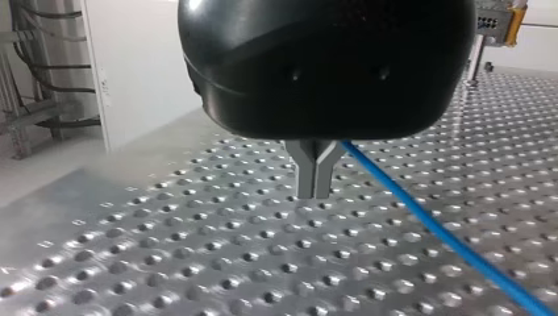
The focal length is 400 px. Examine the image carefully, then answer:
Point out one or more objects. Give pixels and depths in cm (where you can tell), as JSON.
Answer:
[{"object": "perforated table", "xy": [198, 262], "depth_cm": 18.6}, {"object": "thin blue cable", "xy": [434, 231]}]

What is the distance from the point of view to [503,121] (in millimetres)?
390

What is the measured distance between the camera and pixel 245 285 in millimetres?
174

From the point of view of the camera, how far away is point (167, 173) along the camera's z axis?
0.866ft

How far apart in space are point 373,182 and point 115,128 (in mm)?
1543

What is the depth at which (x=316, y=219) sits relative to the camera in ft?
0.731

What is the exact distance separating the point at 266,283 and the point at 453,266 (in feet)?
0.297

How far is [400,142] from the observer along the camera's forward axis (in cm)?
32.9

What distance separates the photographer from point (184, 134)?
0.325 m

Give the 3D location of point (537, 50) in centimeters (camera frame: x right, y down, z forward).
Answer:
(61.8, -29.2, 97.4)

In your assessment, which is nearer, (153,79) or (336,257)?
(336,257)

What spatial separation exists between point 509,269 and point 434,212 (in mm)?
53

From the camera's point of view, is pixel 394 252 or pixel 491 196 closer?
pixel 394 252

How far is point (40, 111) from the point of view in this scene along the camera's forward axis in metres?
1.770

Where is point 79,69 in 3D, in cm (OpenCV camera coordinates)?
(-91.8, -45.6, 180.7)

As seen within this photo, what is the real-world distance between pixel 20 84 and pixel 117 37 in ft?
2.084

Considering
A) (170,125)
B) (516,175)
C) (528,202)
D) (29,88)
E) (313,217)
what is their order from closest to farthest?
(313,217)
(528,202)
(516,175)
(170,125)
(29,88)

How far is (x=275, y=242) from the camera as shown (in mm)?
202
